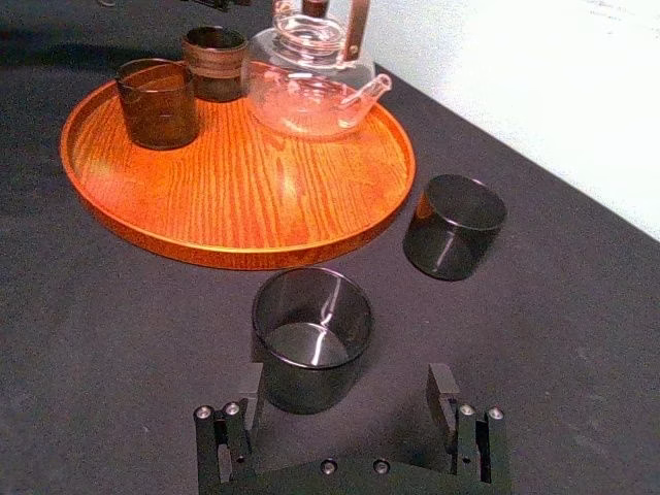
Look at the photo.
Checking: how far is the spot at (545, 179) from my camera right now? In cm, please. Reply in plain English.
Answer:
It's roughly 44.6 cm from the lens.
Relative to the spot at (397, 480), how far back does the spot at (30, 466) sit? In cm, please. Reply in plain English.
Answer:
It's 7.9 cm deeper.
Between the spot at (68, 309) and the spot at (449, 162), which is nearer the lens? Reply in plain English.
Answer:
The nearer one is the spot at (68, 309).
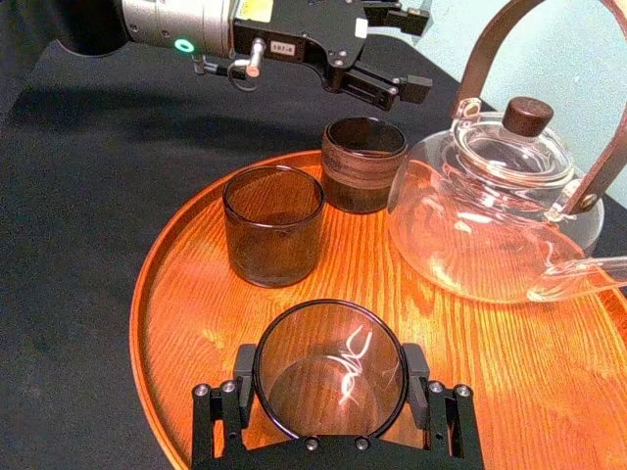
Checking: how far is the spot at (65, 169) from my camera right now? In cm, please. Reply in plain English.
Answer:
It's roughly 35.8 cm from the lens.
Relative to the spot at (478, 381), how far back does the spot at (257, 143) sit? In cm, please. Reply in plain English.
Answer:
It's 18.6 cm deeper.
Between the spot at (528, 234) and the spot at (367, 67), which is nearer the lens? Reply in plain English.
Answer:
The nearer one is the spot at (528, 234).
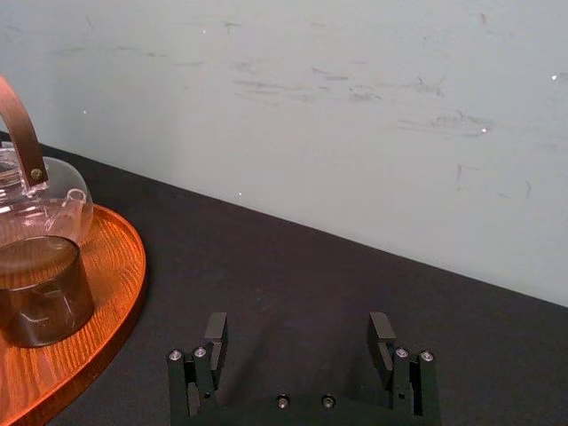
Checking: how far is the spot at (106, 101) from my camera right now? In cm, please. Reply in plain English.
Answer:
It's roughly 52.0 cm from the lens.
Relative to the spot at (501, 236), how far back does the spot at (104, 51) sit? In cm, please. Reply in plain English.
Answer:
It's 12.9 cm deeper.
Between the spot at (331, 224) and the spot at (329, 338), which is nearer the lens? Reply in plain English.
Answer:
The nearer one is the spot at (329, 338).
